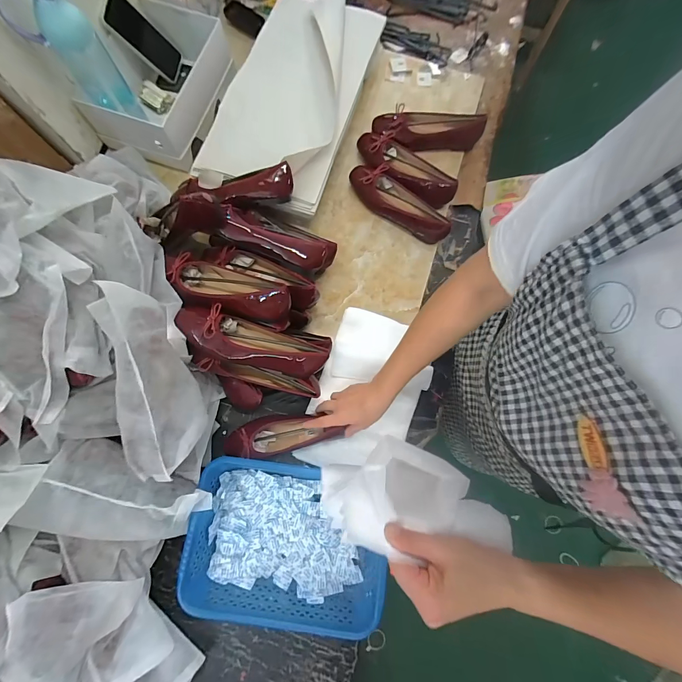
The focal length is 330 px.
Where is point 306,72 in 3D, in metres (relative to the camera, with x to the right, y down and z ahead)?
(-0.083, -0.653, 0.796)

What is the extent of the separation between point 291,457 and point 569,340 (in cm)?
53.7

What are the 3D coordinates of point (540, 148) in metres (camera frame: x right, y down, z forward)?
(1.162, -1.119, 1.910)

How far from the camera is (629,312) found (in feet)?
0.697

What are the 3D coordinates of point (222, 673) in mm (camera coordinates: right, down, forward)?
(-206, 577, 569)

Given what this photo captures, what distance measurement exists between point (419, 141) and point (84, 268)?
2.390ft

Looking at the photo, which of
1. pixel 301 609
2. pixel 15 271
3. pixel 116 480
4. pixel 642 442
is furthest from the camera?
pixel 301 609

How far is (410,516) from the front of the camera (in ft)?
1.103

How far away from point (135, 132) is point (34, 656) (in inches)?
33.67

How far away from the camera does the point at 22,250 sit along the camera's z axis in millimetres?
434

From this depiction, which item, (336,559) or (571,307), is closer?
(571,307)

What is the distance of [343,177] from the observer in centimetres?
78.7

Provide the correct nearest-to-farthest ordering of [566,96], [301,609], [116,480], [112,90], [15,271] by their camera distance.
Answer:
[15,271] → [116,480] → [301,609] → [112,90] → [566,96]

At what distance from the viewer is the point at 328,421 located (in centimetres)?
58.1

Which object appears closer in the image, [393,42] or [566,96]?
[393,42]

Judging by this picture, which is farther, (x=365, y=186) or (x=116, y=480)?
(x=365, y=186)

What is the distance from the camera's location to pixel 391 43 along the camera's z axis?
0.841m

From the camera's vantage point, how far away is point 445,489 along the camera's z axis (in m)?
0.343

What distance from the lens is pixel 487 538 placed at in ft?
1.075

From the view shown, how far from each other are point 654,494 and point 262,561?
60.2cm

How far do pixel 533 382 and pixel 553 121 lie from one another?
7.333ft

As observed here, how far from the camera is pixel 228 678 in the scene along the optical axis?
1.859ft

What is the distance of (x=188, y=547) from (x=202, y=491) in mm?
99
